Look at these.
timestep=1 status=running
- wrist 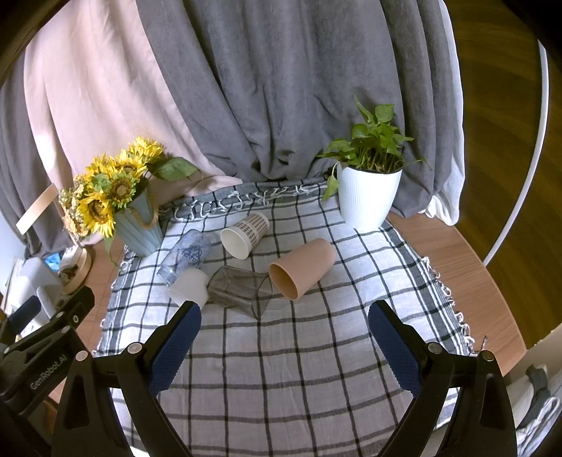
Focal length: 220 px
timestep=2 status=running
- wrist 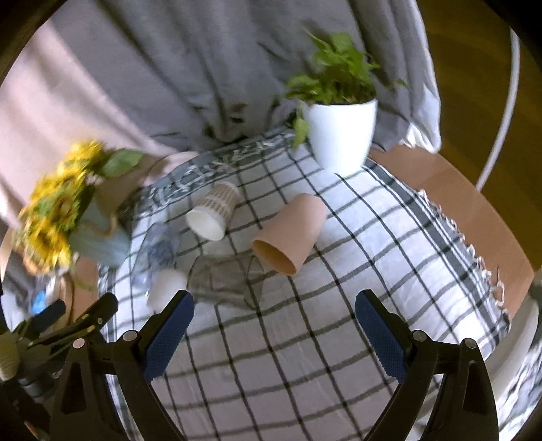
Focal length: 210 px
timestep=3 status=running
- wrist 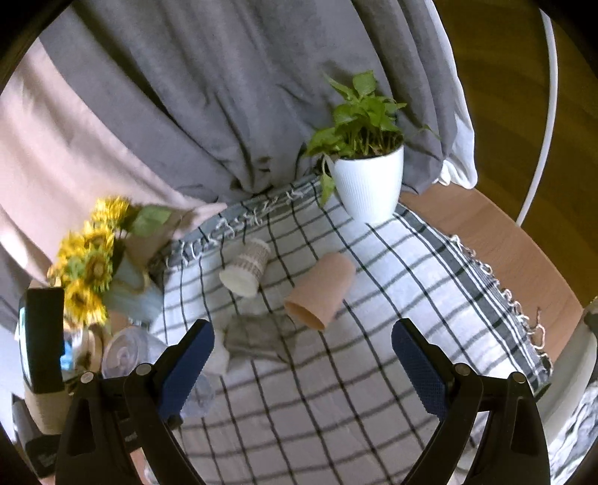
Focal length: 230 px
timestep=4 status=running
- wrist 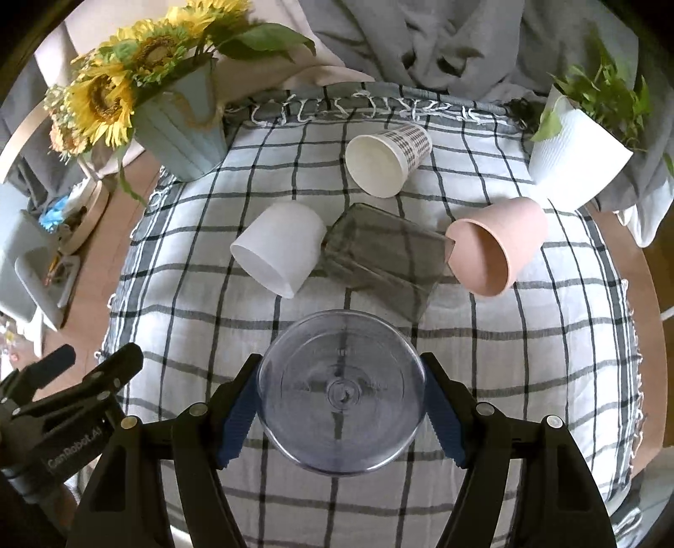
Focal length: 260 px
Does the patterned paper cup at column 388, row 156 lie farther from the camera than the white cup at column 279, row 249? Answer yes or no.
yes
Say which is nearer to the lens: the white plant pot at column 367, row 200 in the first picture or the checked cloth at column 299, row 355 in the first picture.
the checked cloth
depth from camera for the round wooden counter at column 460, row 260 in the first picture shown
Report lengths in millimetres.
around 373 mm
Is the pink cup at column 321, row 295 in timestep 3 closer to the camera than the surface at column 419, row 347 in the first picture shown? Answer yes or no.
no
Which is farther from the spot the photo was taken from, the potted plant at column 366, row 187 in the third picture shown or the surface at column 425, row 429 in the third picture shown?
the potted plant at column 366, row 187 in the third picture shown
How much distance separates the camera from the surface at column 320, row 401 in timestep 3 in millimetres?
around 268 mm
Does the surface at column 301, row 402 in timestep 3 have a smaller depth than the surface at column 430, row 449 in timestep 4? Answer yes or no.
no
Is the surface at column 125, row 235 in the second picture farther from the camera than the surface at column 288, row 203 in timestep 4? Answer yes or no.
yes
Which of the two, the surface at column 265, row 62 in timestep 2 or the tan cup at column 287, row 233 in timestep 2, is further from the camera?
the surface at column 265, row 62 in timestep 2
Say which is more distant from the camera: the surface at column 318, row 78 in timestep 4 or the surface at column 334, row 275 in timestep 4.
the surface at column 318, row 78 in timestep 4
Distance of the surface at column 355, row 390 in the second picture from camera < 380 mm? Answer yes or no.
yes
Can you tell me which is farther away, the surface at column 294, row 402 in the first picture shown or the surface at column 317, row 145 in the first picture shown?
the surface at column 317, row 145 in the first picture shown
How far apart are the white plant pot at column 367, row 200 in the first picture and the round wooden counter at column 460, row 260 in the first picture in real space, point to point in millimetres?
around 271 mm
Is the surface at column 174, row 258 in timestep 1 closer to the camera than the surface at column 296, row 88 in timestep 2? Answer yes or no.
no
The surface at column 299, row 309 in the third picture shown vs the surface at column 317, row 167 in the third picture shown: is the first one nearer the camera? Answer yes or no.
yes
